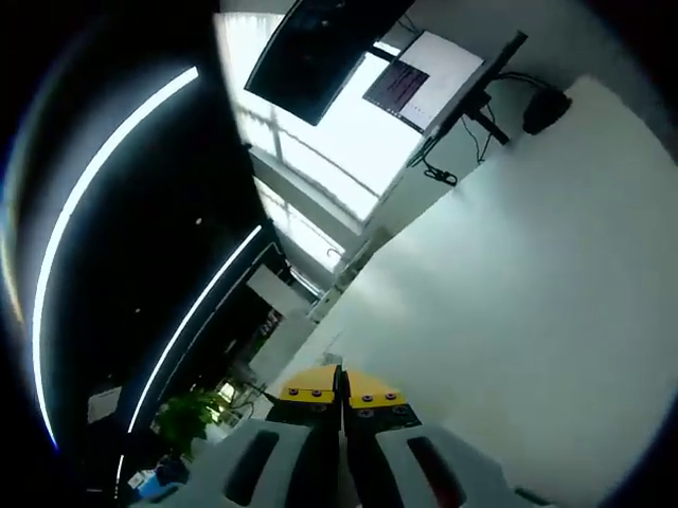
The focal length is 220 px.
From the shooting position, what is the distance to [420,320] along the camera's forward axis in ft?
0.75

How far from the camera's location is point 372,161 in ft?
4.86

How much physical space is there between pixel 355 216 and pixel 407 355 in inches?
81.36

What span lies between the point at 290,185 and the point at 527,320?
2.58 metres

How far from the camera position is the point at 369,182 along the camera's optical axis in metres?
1.69

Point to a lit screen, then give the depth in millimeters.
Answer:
(418, 80), 504 millimeters

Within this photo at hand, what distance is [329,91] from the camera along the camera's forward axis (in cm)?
55.0

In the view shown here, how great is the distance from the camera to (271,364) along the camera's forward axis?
1076mm

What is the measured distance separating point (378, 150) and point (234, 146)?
7.152ft

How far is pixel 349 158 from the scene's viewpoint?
5.211 feet

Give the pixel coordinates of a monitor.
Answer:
[317,53]

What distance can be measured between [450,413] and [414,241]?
0.44m

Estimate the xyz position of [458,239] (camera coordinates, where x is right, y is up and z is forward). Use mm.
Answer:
(149, 30, 292)

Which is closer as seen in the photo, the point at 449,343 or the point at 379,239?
the point at 449,343

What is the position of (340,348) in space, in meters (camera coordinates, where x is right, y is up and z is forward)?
(-0.023, -0.167, 0.406)

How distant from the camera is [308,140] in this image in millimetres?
1676

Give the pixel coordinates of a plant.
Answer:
(185, 418)

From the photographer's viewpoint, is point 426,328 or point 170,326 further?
point 170,326

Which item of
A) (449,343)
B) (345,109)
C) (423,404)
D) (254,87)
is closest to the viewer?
(423,404)

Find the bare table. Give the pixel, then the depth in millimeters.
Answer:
[509, 274], 146 millimeters

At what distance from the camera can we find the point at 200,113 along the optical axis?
1.62m
